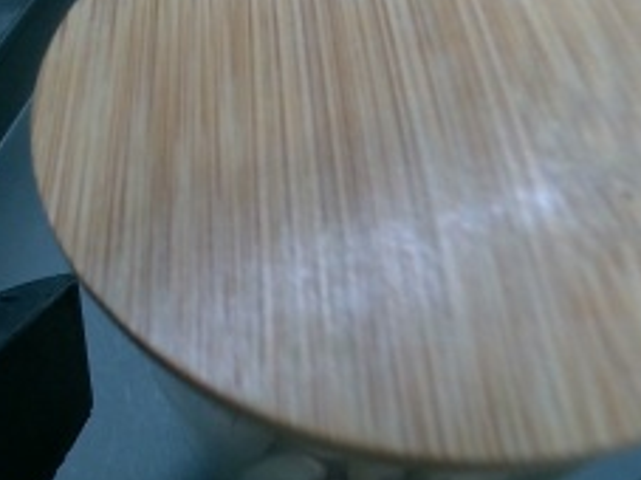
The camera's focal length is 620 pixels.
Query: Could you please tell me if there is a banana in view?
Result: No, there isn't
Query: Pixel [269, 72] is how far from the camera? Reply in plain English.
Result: It's 5.6 cm away.
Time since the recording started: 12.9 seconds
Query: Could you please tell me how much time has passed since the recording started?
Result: 12.9 seconds have passed since the recording started.
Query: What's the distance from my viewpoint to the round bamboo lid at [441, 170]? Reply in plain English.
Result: Roughly 5.1 cm.
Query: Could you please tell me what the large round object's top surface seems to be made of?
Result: Wood, probably bamboo
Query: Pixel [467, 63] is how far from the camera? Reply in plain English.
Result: Pixel [467, 63] sits about 5.9 cm away.
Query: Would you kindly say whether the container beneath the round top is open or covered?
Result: Covered
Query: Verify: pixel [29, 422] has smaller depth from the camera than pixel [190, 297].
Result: no
